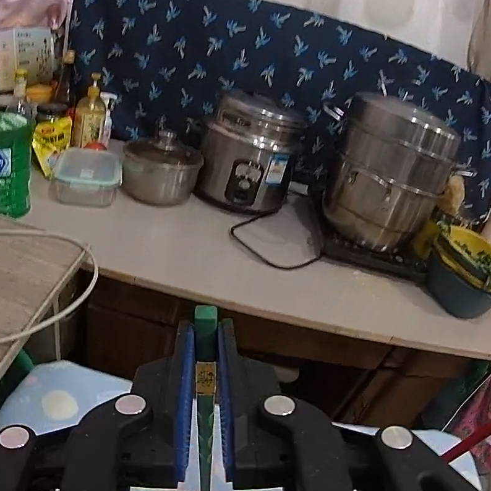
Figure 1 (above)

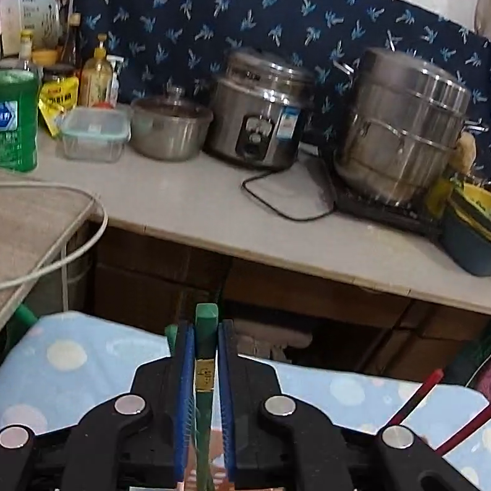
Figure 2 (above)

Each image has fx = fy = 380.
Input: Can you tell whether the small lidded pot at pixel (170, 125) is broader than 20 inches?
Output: no
